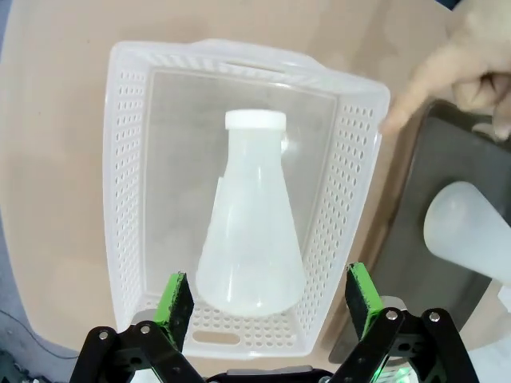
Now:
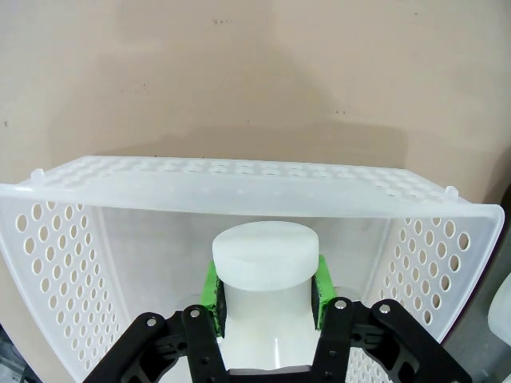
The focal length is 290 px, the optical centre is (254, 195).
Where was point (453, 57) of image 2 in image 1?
[370, 34]
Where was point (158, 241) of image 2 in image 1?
[185, 125]
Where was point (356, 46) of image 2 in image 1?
[312, 24]
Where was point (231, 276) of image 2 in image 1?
[240, 122]
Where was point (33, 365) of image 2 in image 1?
[23, 286]
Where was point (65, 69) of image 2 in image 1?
[148, 13]
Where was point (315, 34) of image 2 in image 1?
[291, 16]
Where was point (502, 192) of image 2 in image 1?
[415, 124]
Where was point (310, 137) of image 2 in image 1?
hidden
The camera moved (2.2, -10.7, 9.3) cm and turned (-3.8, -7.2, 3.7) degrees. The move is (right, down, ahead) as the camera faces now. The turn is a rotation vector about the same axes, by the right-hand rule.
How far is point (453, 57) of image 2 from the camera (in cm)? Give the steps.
Same point in image 1: (370, 34)
Lens distortion: too large to triangulate
Depth by eye ≈ 12.3 cm
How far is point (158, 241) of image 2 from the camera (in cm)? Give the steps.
Same point in image 1: (185, 125)
Lens distortion: small
Without the rotation = (185, 125) rotated by (3.8, 7.2, -3.7) degrees = (217, 110)
Disparity in y = 110 - 241 = -131 px
Pixels from centre = 110 - 195 = -85 px
Depth = (focal length × move down - pixels from centre × move ahead) / disparity = (290 × (-10.7) - (-85) × 9.3) / (-131) = (-3103 - (-790.5)) / (-131) = -2312.5 / (-131) = 17.7 cm
